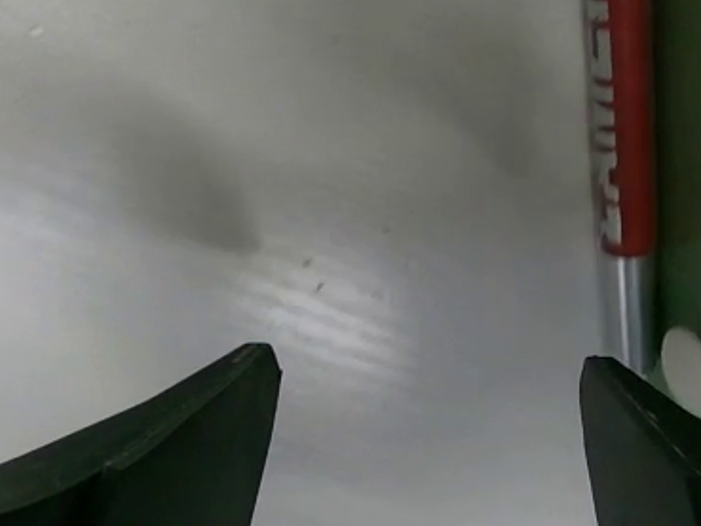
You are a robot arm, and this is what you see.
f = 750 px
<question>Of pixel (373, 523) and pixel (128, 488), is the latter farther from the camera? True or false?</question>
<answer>False</answer>
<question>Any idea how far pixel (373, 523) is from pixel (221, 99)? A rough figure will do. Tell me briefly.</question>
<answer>Looks like 131 mm.</answer>
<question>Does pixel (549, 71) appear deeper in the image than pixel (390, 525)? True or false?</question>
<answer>False</answer>
